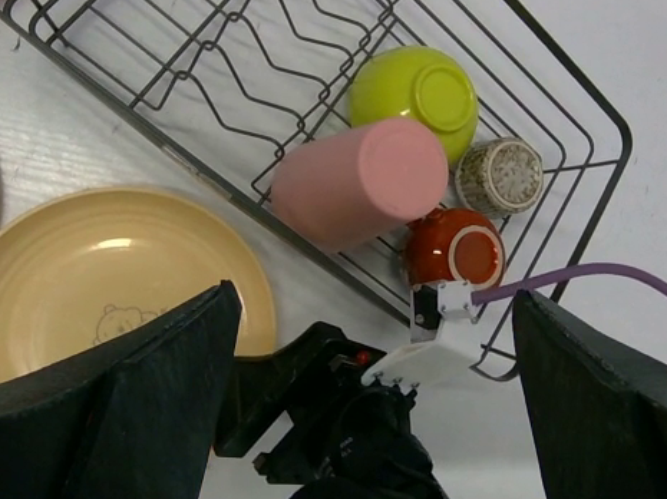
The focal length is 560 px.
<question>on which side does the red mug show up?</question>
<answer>Right</answer>
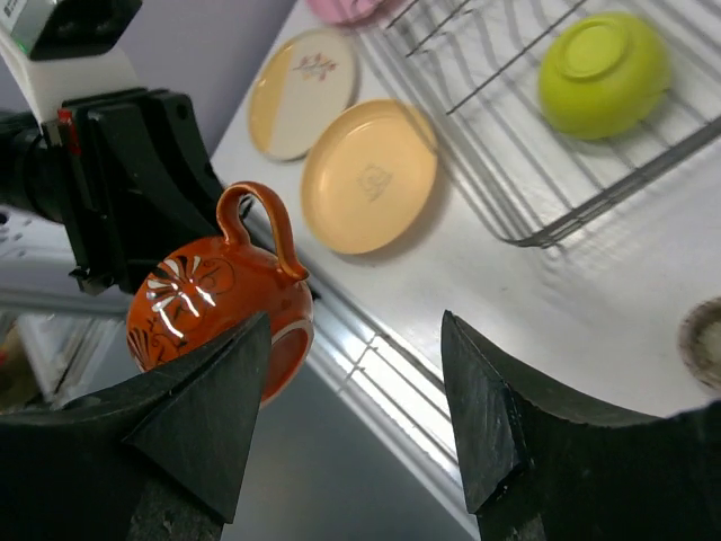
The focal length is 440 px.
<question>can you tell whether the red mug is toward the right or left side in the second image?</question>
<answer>Left</answer>
